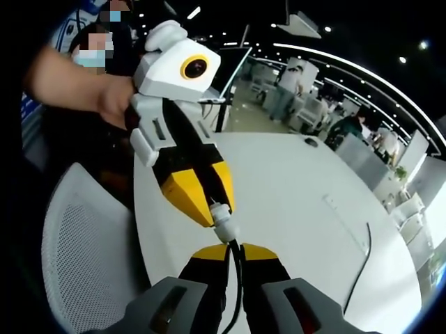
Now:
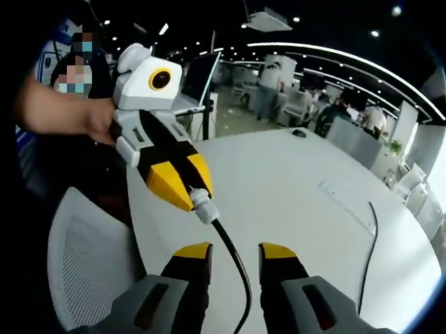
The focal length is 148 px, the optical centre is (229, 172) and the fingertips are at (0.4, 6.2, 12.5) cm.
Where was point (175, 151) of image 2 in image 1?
[198, 155]
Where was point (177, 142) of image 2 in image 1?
[202, 145]
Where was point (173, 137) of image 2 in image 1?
[198, 138]
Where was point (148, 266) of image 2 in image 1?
[146, 255]
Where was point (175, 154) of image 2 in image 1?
[198, 159]
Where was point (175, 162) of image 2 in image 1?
[198, 169]
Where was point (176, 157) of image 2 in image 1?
[199, 163]
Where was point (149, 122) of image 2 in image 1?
[173, 115]
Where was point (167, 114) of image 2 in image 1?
[194, 108]
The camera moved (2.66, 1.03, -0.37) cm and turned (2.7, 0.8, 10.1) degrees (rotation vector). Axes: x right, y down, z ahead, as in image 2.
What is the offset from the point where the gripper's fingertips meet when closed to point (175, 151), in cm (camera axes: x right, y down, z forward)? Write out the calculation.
Match in image 1: (198, 155)
Lens distortion: too large to triangulate
Depth by eye ~ 14.7 cm
Right of the camera ~ -5.7 cm
Down from the camera ~ -2.3 cm
From the fingertips = (right, down, depth) - fingertips = (-5.7, -2.3, 14.7) - (0.4, 6.2, 12.5) = (-6.1, -8.5, 2.2) cm
Between the fingers? no
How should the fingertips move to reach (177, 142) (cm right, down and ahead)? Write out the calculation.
Match in image 1: (202, 145)
Lens distortion: too large to triangulate
Depth by eye ~ 14.8 cm
Right of the camera ~ -5.6 cm
Down from the camera ~ -3.2 cm
From the fingertips = (right, down, depth) - fingertips = (-5.6, -3.2, 14.8) - (0.4, 6.2, 12.5) = (-6.0, -9.4, 2.3) cm
Between the fingers? no
